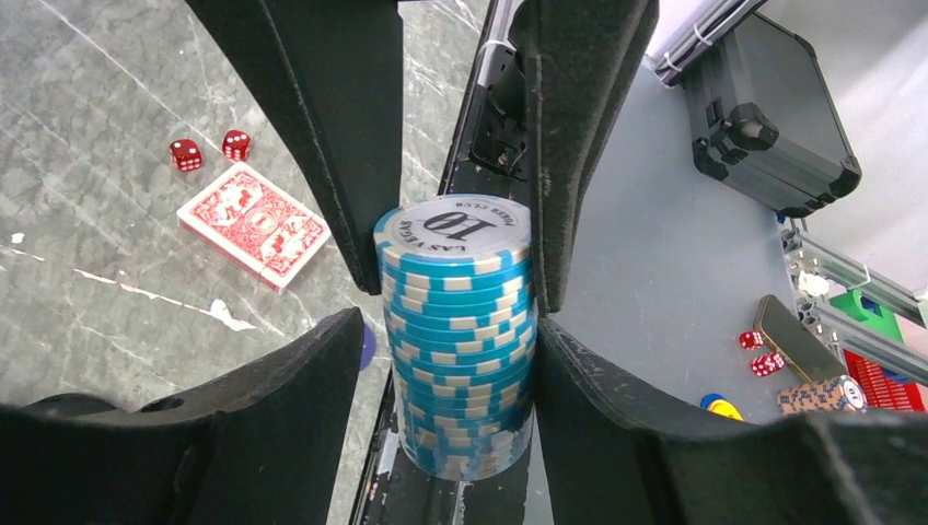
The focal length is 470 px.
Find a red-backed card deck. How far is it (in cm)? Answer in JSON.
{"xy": [243, 216], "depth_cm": 34.6}
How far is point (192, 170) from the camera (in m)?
0.363
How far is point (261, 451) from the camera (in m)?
0.075
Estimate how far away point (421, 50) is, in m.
0.536
